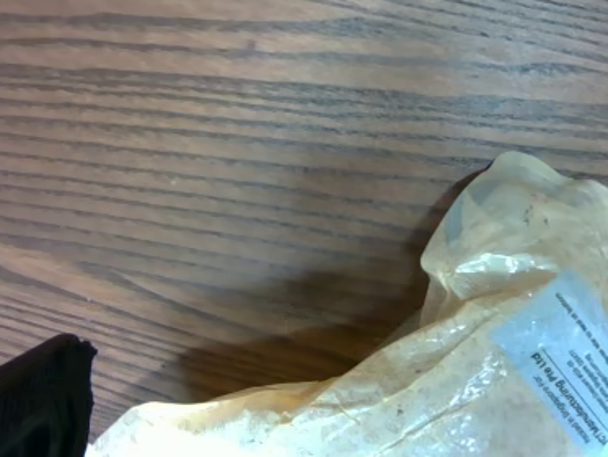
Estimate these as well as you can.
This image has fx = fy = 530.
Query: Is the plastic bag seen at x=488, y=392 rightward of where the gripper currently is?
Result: Yes.
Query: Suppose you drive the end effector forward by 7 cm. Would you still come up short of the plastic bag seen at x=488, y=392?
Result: No.
